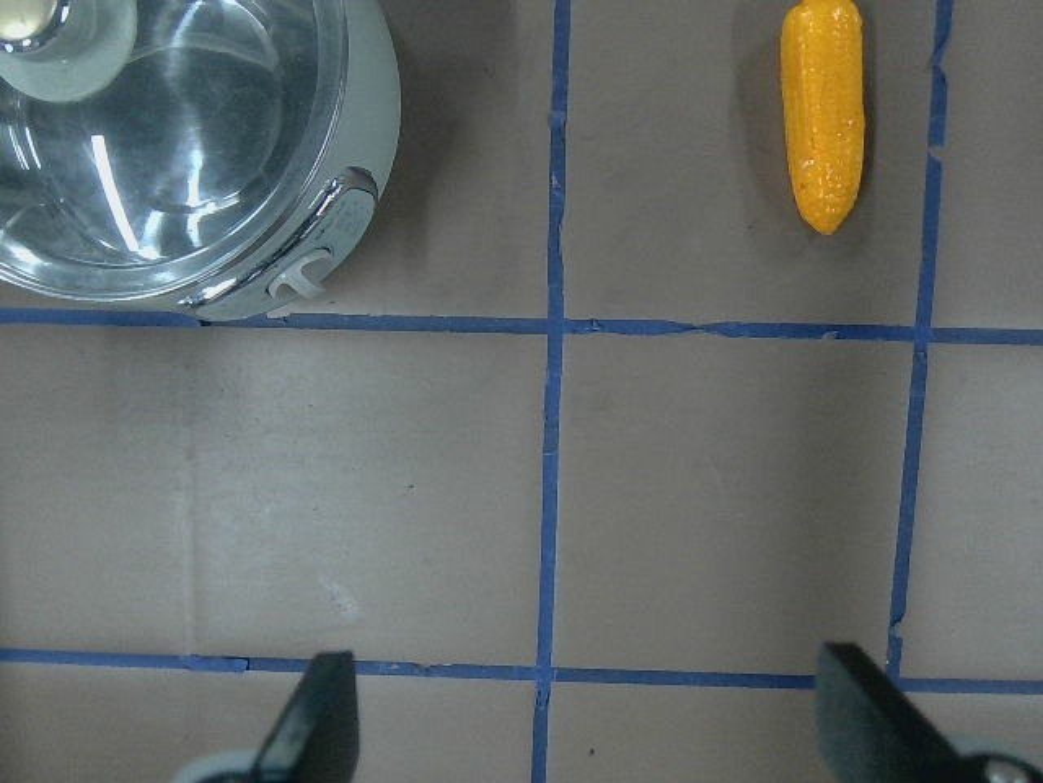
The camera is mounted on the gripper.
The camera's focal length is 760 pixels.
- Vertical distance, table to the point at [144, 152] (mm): 71
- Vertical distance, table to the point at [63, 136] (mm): 83
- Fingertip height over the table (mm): 339
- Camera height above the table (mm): 492
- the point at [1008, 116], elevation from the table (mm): 0
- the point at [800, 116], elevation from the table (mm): 27
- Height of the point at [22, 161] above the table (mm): 93
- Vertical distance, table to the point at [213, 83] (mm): 59
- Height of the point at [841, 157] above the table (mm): 34
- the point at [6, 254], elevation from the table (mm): 127
